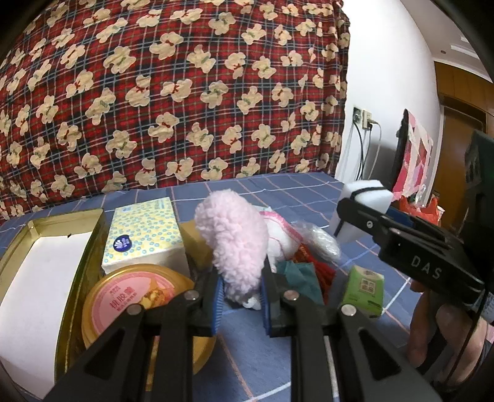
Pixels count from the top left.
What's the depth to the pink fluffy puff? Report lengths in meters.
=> 0.100
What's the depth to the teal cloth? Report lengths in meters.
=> 0.171
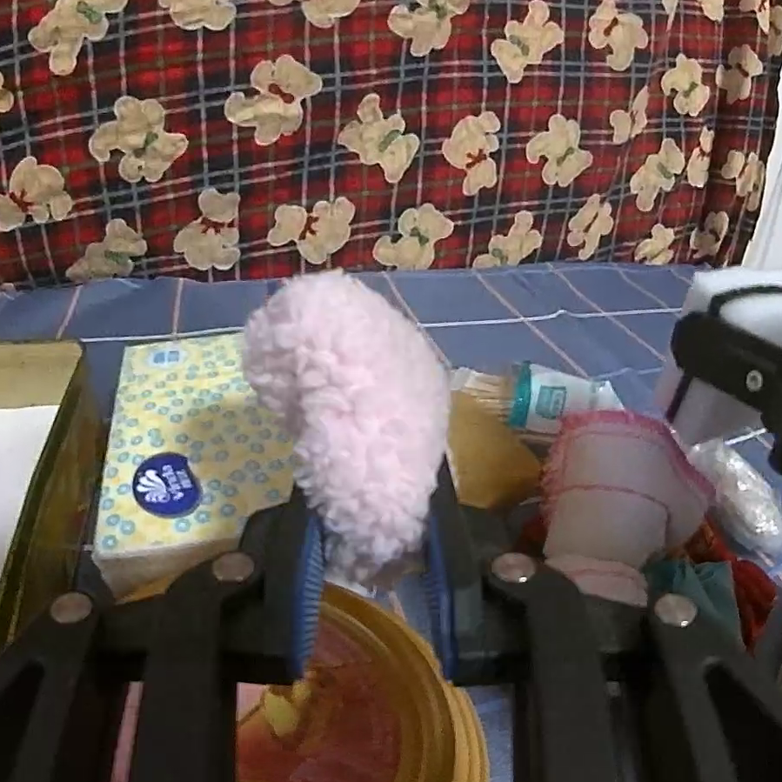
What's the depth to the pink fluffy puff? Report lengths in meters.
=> 0.099
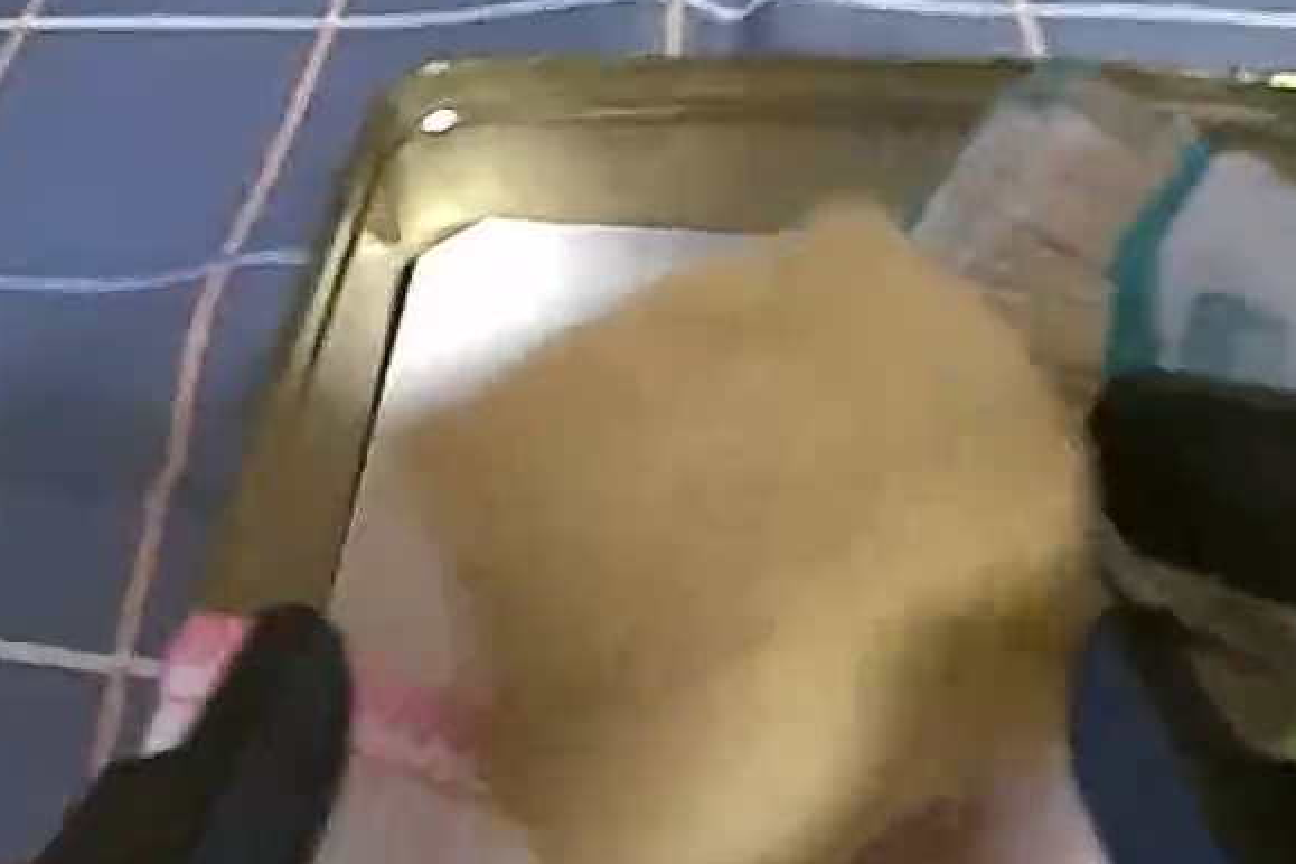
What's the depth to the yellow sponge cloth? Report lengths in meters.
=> 0.138
